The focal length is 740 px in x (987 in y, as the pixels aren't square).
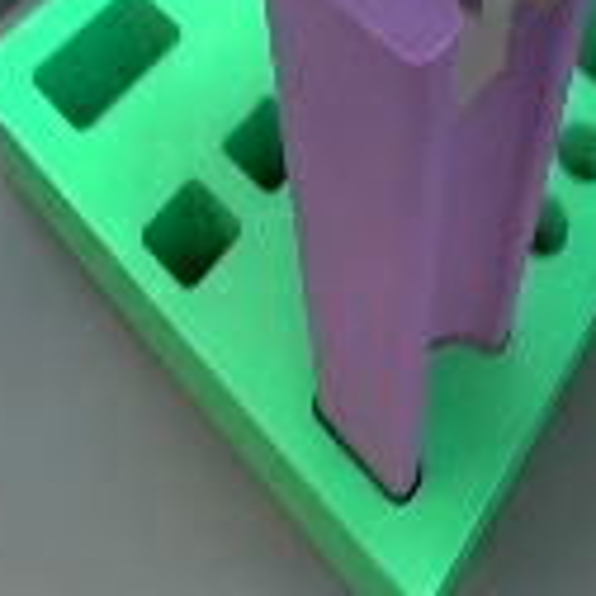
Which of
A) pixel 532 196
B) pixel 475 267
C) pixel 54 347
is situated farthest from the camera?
pixel 54 347

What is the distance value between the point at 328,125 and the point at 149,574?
176 millimetres

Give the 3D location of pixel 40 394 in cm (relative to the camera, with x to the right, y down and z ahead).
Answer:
(-9.6, 2.6, 29.4)

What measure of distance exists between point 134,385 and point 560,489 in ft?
0.530

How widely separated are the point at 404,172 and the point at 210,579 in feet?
0.574

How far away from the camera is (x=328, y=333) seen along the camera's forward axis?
0.182 m

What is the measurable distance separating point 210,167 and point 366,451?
10.2cm

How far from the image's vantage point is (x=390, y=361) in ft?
0.547

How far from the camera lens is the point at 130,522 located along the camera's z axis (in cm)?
27.3

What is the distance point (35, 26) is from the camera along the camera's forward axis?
30.3 centimetres

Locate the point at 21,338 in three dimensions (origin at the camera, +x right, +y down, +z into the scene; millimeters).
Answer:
(-108, 11, 304)

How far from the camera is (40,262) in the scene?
31.6 centimetres

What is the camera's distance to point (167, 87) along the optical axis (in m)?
0.284

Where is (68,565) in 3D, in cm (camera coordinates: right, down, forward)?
(-7.7, 6.7, 26.9)

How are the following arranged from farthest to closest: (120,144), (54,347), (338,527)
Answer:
1. (54,347)
2. (120,144)
3. (338,527)

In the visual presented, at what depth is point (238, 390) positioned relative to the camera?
235 millimetres

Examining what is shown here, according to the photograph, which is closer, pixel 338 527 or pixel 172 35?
pixel 338 527

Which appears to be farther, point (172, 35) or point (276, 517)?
point (172, 35)

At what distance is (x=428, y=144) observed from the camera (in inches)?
4.50

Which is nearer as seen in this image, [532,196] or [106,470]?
[532,196]

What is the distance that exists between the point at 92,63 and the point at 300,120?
0.669 ft

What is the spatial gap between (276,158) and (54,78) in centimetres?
9.2

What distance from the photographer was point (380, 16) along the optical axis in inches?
4.07
